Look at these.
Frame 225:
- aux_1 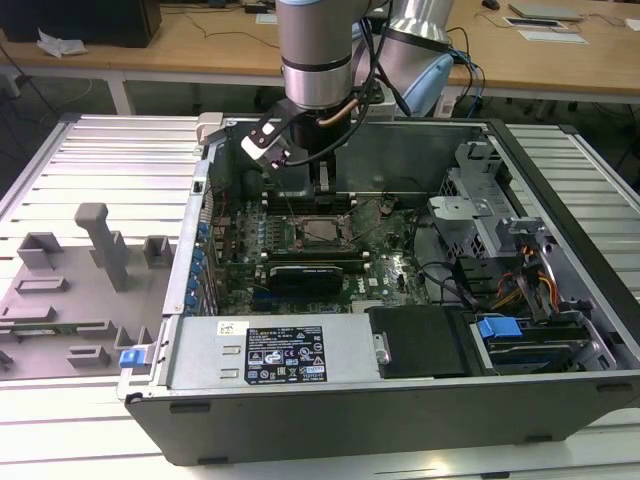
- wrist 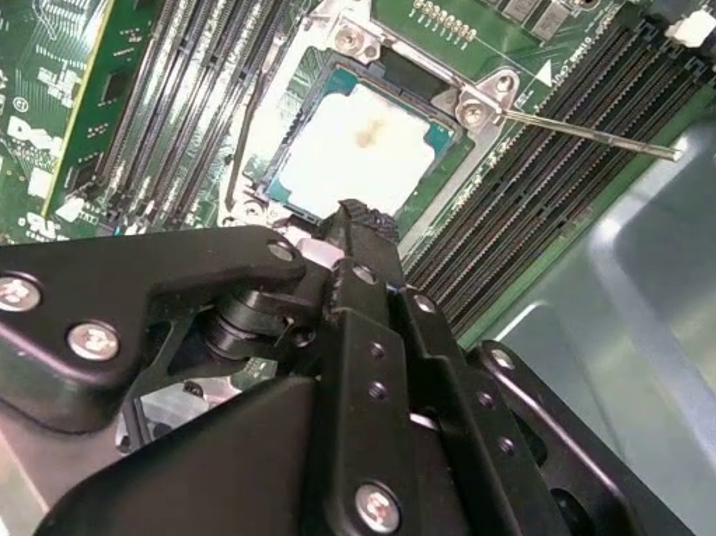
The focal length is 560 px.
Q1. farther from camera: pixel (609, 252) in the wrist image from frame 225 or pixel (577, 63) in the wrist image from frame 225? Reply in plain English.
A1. Pixel (609, 252) in the wrist image from frame 225 is the farther one.

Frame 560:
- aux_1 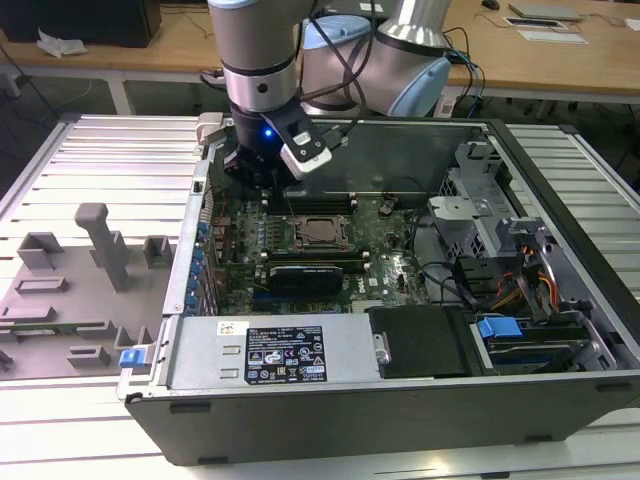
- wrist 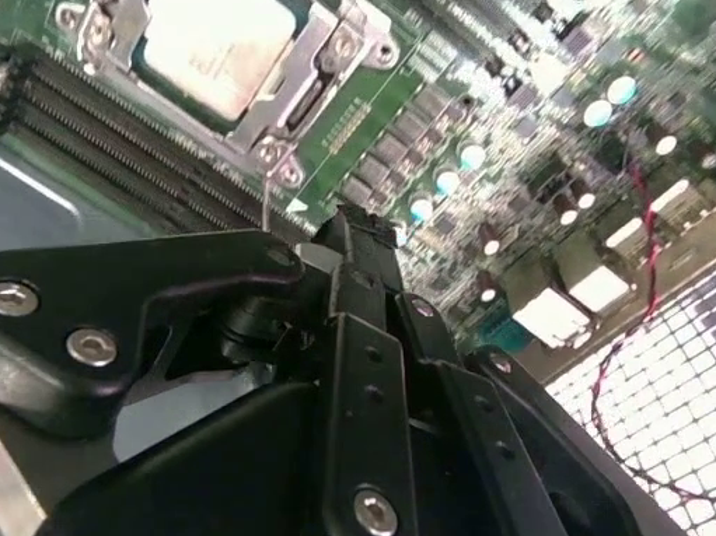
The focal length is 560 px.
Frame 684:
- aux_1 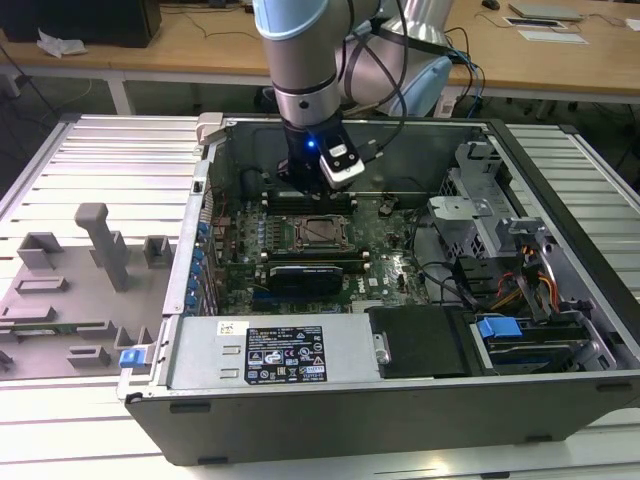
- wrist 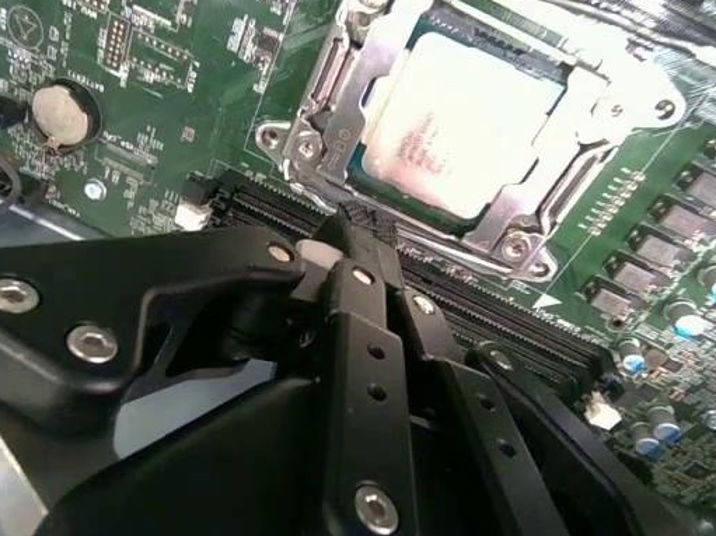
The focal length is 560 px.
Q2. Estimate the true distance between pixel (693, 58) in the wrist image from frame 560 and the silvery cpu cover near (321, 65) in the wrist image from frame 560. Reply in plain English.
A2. About 11.7 cm, straight-line.

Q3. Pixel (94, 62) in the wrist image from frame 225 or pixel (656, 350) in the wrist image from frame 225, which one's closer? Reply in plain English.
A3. The nearer one is pixel (94, 62) in the wrist image from frame 225.

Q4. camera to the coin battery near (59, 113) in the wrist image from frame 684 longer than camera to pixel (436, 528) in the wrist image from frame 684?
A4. Yes.

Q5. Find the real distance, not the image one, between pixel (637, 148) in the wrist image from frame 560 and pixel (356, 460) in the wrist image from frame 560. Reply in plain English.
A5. They're about 17.3 cm apart.

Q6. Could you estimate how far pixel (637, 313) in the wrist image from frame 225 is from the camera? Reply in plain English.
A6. It's about 18.4 cm away.

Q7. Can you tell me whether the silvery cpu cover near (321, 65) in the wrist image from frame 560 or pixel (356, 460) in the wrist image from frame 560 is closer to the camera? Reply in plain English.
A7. Pixel (356, 460) in the wrist image from frame 560 is closer.

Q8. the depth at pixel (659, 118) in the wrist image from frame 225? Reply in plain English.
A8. Close to 19.0 cm.

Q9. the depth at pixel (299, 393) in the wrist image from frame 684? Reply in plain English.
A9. 8.5 cm, roughly.

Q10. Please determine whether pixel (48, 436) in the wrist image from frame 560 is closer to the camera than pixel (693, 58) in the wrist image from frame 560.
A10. Yes.

